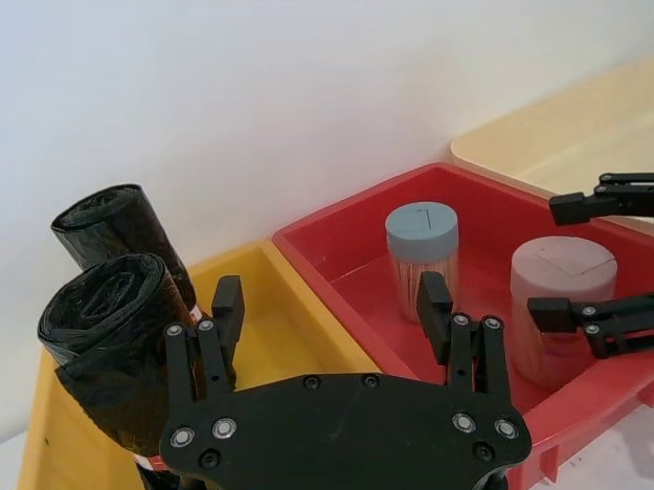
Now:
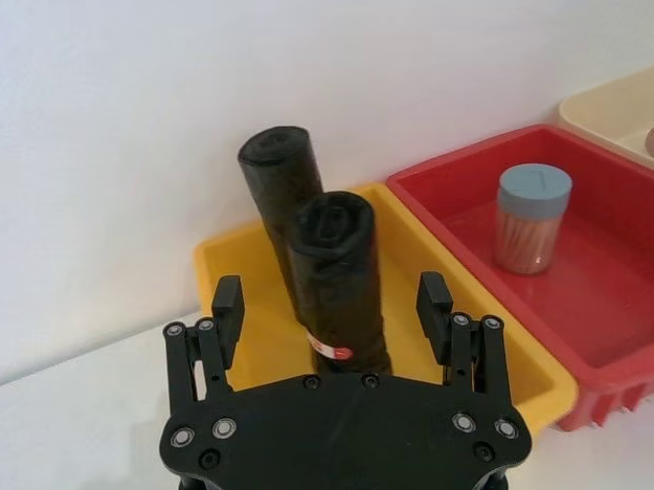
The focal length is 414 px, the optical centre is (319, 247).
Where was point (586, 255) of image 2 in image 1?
[495, 295]
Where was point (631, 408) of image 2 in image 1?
[552, 479]
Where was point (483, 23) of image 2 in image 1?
[352, 67]
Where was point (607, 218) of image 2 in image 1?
[511, 252]
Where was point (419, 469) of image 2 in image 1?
on the gripper
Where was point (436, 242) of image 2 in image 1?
[317, 300]
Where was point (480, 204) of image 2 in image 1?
[386, 252]
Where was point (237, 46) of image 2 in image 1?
[63, 102]
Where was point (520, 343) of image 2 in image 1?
hidden
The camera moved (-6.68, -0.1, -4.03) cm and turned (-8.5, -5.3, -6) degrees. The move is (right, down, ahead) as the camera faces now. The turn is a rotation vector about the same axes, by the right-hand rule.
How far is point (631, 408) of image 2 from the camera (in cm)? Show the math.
Same point in image 1: (552, 479)
Lens distortion: small
Corrected for the turn = (552, 479) rotated by (8.5, 5.3, 6) degrees = (563, 438)
Disparity in x = 563 − 631 = -68 px
Pixels from centre = 563 − 319 = 244 px
Depth = (focal length × move right − pixels from centre × move ahead) ÷ disparity = (414 × (-6.68) − 244 × (-4.03)) ÷ (-68) = (-2765.52 − (-983.32)) ÷ (-68) = -1782.2 ÷ (-68) = 26.2 cm
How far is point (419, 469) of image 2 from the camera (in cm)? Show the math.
Same point in image 1: it moves with the camera, so can't triangulate
Depth ≈ 9.5 cm
